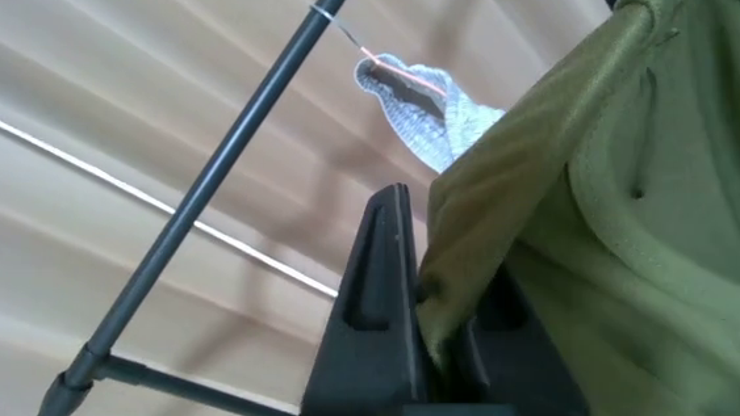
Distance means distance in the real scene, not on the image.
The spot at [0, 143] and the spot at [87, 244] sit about 15.8 cm from each other.
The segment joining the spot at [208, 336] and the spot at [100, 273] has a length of 19.1 cm.
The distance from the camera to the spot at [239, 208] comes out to 66.8 cm.
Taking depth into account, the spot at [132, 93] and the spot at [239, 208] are 21.0 cm apart.
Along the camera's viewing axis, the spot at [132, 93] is 58.7 cm out.
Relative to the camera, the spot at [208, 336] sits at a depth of 71.4 cm.
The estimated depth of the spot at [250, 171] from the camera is 69.8 cm.
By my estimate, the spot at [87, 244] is 60.6 cm from the camera.
